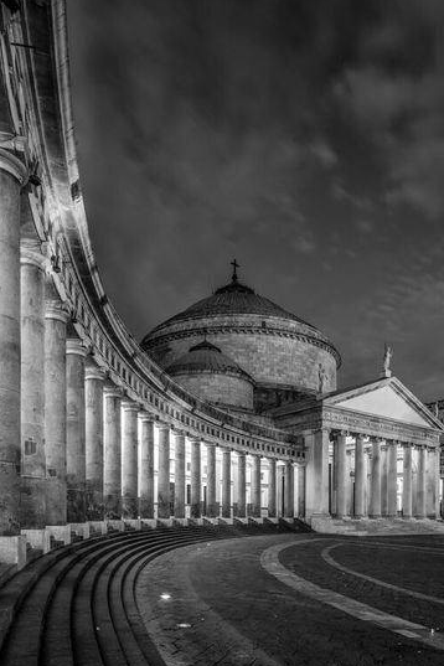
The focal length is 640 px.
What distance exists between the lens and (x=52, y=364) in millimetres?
16459

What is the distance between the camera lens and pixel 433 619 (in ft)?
38.6

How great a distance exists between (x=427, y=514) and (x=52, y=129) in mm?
56231

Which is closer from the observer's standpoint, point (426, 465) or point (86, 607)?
point (86, 607)

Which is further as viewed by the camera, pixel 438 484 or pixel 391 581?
pixel 438 484

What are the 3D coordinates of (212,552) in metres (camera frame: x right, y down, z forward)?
(-0.36, 8.36, 24.19)

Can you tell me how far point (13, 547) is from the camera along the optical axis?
9.66m

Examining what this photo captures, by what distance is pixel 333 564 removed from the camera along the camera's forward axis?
69.1 ft

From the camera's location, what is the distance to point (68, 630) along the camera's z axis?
26.6ft

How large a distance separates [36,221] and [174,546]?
16.4 m

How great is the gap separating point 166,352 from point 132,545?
5233 centimetres

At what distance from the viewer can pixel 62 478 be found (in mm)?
16178

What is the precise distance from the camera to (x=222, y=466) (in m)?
44.9

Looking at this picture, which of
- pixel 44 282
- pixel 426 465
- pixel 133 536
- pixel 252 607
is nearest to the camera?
pixel 252 607

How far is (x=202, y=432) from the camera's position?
41348mm

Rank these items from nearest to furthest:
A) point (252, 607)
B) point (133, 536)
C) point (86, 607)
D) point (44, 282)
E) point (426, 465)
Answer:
point (86, 607) → point (252, 607) → point (44, 282) → point (133, 536) → point (426, 465)

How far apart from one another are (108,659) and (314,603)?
254 inches

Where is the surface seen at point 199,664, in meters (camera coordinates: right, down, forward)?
(-0.30, 4.32, 8.28)

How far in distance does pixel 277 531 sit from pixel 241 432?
7338mm

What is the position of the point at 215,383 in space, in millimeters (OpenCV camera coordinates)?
(-638, 4700, 58747)

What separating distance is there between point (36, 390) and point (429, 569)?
1449 cm

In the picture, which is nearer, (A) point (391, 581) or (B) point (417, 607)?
(B) point (417, 607)

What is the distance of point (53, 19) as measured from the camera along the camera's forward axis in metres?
12.3
